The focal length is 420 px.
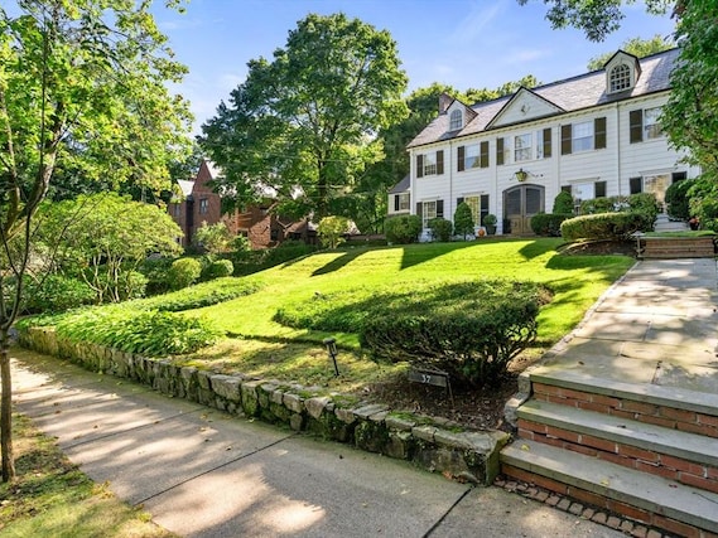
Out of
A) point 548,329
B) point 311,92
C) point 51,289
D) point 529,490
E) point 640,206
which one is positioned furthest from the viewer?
point 311,92

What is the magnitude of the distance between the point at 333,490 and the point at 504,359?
2.12 meters

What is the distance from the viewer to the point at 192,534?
273cm

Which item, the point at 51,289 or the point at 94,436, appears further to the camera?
the point at 51,289

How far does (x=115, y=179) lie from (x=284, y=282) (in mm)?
6977

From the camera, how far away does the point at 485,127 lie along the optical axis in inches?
820

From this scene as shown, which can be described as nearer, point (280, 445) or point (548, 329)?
point (280, 445)

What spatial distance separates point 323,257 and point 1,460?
14732 millimetres

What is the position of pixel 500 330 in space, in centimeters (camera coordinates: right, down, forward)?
(126, 55, 370)

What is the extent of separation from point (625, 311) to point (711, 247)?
632 centimetres

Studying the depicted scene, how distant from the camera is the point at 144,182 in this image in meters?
8.05

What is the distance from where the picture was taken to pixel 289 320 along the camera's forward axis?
8.17m

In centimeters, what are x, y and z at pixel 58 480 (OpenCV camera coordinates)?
(-245, 174, 354)

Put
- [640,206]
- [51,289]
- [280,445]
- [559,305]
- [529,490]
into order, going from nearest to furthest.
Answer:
[529,490] < [280,445] < [559,305] < [51,289] < [640,206]

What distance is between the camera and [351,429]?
12.7ft

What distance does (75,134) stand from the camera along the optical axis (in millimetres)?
7078

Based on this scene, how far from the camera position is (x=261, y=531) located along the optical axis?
107 inches

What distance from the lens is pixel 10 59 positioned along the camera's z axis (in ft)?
18.5

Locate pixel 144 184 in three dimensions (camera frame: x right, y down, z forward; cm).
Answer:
(-408, -161, 819)

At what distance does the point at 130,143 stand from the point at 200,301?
17.3 ft

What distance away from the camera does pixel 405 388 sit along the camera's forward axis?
14.6 feet

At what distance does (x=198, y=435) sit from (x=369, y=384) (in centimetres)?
184

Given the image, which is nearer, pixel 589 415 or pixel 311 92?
pixel 589 415
